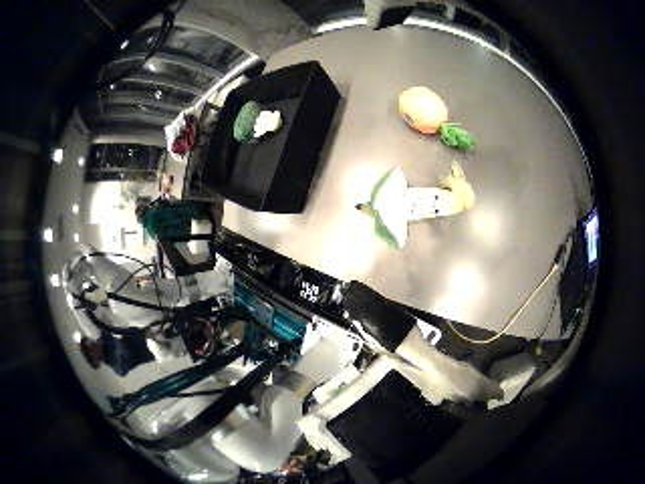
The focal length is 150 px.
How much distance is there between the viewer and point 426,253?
27.6 centimetres

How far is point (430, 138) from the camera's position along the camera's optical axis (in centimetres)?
24.4

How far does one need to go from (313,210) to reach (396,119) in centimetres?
30.8

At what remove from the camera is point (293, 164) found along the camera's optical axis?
301 mm

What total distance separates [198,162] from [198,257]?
1.635 meters

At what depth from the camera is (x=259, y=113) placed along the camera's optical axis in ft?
1.257

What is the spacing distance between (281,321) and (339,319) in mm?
186

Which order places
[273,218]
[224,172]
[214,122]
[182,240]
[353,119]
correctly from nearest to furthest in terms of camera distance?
[353,119] < [273,218] < [224,172] < [182,240] < [214,122]

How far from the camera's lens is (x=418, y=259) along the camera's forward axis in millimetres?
285

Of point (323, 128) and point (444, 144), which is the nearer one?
point (444, 144)

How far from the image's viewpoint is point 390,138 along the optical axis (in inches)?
11.28

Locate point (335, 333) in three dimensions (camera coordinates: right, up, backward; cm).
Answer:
(3.5, -22.1, -31.6)

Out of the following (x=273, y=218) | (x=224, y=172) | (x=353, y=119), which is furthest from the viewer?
(x=224, y=172)

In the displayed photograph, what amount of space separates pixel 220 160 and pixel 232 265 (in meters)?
0.408

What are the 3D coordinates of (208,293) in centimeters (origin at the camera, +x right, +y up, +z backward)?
(-39.3, -19.3, -43.8)

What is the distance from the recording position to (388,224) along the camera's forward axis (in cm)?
28.1

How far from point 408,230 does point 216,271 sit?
0.627m

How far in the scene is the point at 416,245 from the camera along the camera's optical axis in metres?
0.286

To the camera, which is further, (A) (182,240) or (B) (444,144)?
(A) (182,240)

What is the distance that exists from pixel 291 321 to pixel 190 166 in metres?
1.541

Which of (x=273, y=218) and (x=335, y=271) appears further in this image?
(x=273, y=218)

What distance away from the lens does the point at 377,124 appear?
29.4cm

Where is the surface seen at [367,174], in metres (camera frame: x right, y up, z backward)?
(0.108, 0.146, -0.321)
